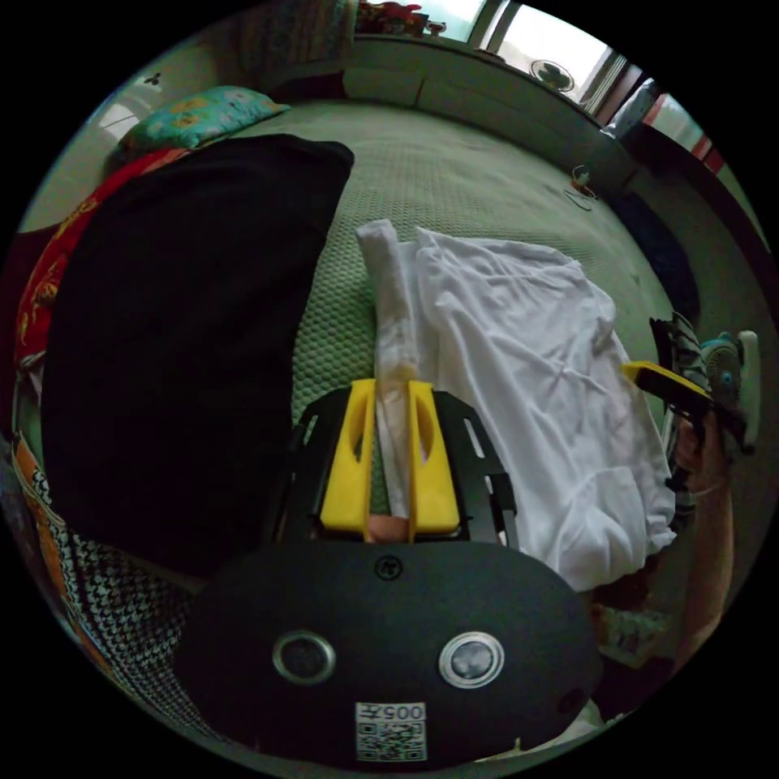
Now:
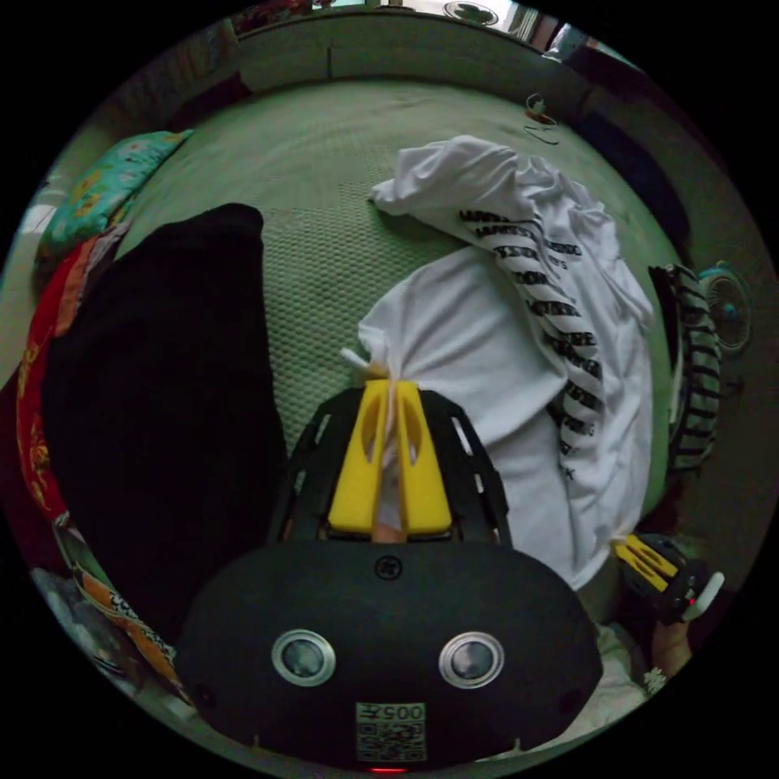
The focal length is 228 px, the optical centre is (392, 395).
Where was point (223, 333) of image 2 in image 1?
[303, 202]
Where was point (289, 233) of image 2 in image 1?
[362, 191]
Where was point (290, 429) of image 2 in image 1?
[313, 304]
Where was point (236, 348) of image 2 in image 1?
[308, 214]
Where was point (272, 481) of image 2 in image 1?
[280, 321]
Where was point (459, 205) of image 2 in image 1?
moved
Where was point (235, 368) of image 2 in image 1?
[301, 224]
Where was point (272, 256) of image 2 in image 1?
[344, 199]
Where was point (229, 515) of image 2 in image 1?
[222, 322]
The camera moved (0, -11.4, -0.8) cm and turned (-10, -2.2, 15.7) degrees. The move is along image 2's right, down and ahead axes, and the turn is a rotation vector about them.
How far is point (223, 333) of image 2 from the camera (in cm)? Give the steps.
Match in image 1: (303, 202)
Lens distortion: too large to triangulate
Depth ≈ 12.3 cm
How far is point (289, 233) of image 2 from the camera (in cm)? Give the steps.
Match in image 1: (362, 191)
Lens distortion: too large to triangulate
Depth ≈ 19.0 cm
